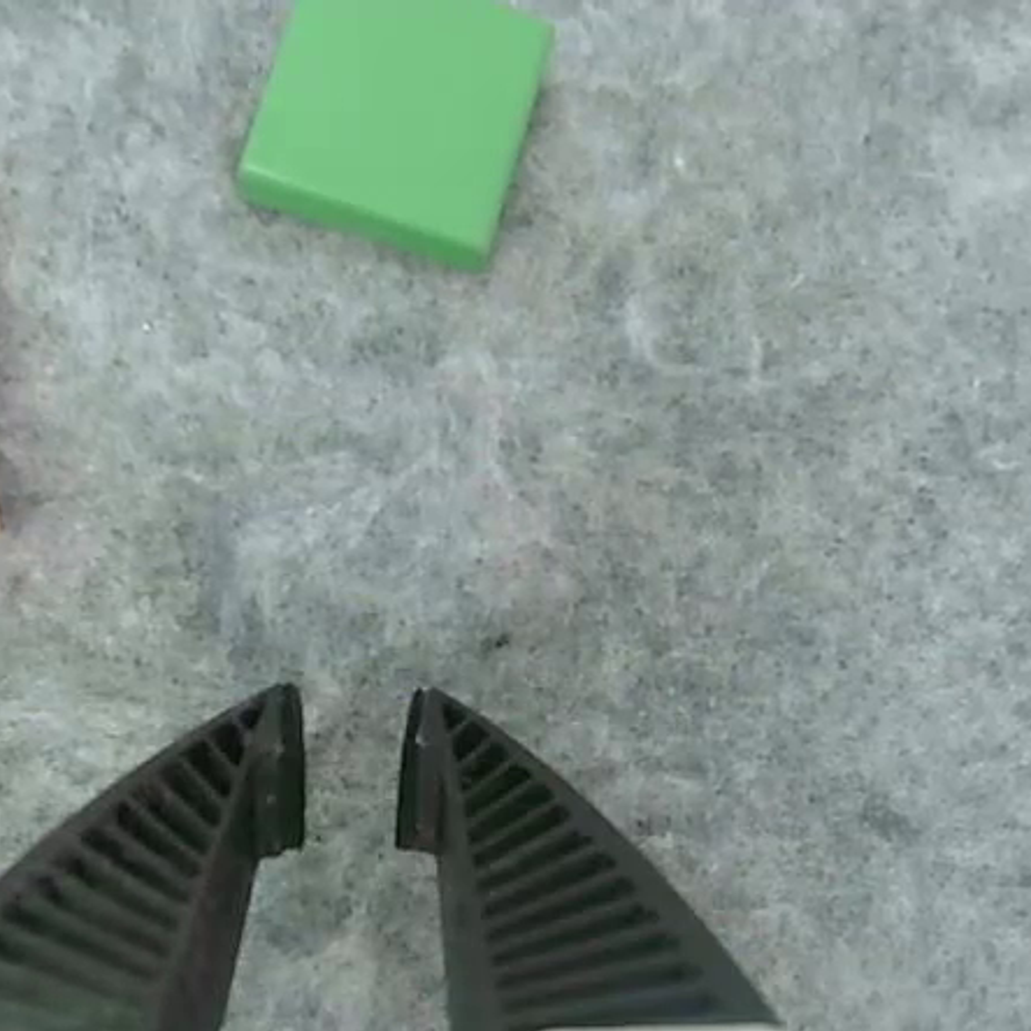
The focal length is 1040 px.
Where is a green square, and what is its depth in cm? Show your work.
Location: (400, 119)
Opposite edges: (273, 71), (519, 148)
Size in pixels = √((519 − 273)² + (148 − 71)²) = 258 px
True size ≈ 3.5 cm
Distance from the camera = focal length × true size / size in pixels = 1040 × 3.5 / 258 = 14.1 cm
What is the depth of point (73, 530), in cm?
14.2
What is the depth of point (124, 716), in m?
0.141
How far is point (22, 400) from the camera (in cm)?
14.3
